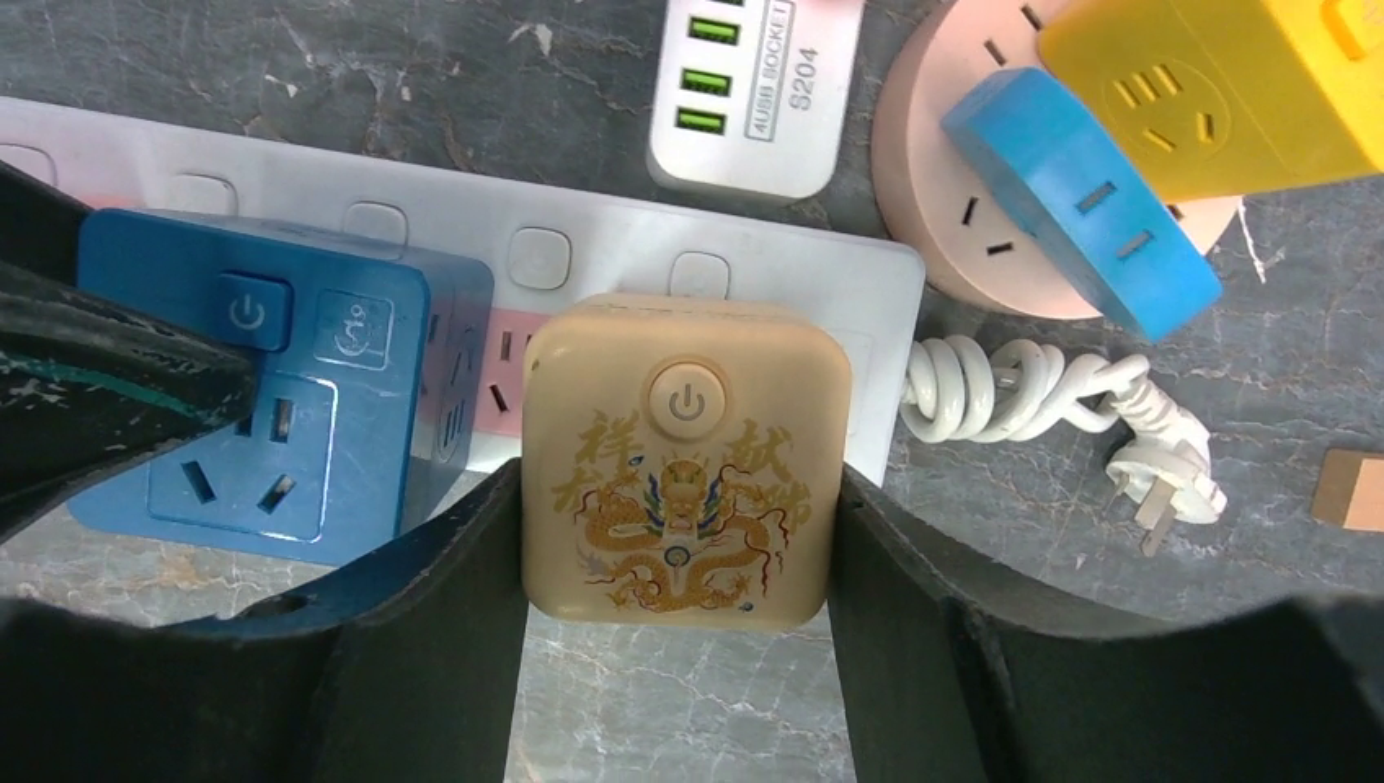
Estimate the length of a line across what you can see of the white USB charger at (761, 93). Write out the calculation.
Actual span ≈ 4.8 cm
Opposite edges: (658, 81), (846, 104)
Span in the image = √((846 − 658)² + (104 − 81)²) = 189 px
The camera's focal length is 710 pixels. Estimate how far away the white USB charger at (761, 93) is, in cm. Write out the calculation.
Depth = focal length × actual span ÷ span in the image = 710 × 4.8 ÷ 189 = 18.0 cm
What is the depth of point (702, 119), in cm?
18.1
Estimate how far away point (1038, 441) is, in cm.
23.6
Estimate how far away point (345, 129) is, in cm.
20.0
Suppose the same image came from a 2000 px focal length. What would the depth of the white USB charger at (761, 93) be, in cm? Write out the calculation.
Depth = focal length × actual span ÷ span in the image = 2000 × 4.8 ÷ 189 = 50.8 cm
